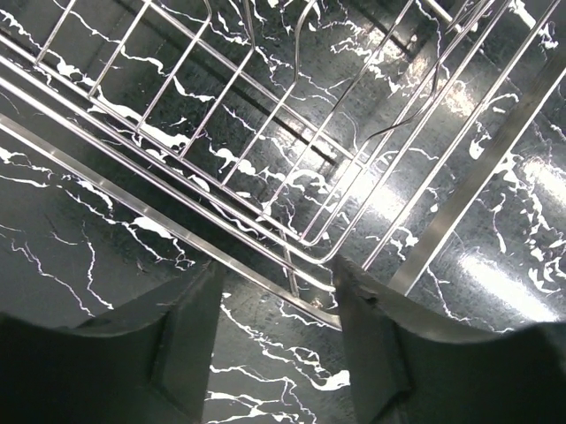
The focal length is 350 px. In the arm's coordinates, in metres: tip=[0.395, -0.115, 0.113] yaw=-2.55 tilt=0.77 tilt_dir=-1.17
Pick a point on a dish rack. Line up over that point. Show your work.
Dish rack: at (231, 205)
Spot straight below the gripper: (256, 226)
Gap right in the image ~ -0.017 m
Gap up in the image ~ 0.015 m
Image right, in the arm's axes = (cos(yaw), sin(yaw)) = (cos(-2.55), sin(-2.55)) = (-0.830, -0.558)
Image up, in the arm's axes = (-sin(yaw), cos(yaw)) = (0.558, -0.830)
Move = gap right * image right + gap up * image up = -0.017 * (-0.830, -0.558) + 0.015 * (0.558, -0.830) = (0.022, -0.003) m
Goal = tip + move = (0.395, -0.115) + (0.022, -0.003) = (0.417, -0.118) m
Distance to move = sqrt(0.022**2 + (-0.003)**2) = 0.022 m
Lined up before the move (within 0.02 m)? 0.022 >= 0.02, so no
